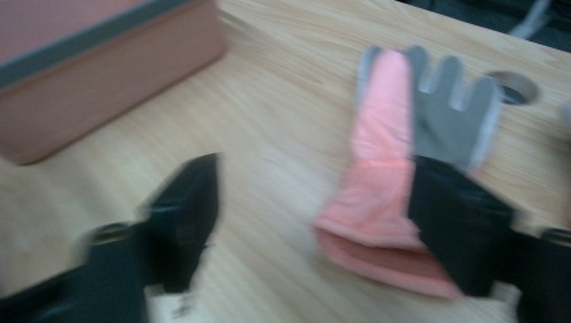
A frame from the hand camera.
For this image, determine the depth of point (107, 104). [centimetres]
Approx. 27.9 centimeters.
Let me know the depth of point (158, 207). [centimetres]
Approx. 6.5 centimeters.
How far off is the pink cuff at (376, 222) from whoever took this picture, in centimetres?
Approx. 16.2 centimeters.
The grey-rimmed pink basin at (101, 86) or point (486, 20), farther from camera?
Point (486, 20).
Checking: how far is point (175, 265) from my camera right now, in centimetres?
Approx. 6.6 centimeters.
